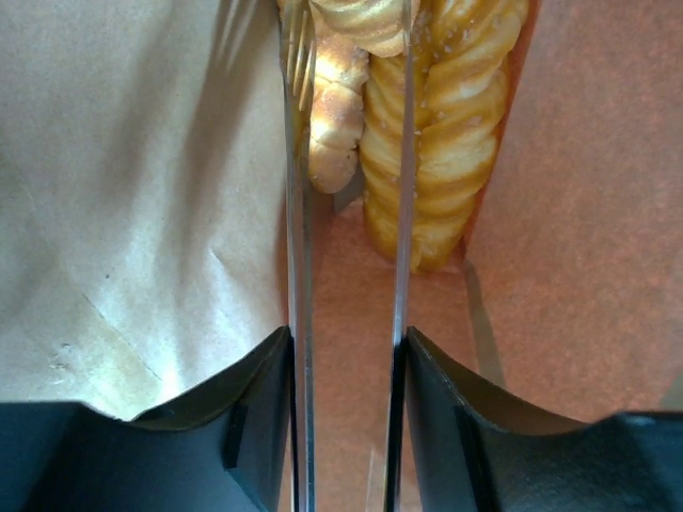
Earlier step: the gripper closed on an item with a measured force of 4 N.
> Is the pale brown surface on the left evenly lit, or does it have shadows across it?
Shadows across it
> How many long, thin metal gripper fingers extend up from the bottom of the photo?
Two fingers
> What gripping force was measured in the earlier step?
The measured gripping force was 4 N.
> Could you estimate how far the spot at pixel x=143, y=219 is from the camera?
approximately 173 mm
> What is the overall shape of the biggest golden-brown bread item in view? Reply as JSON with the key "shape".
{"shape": "elongated oval"}
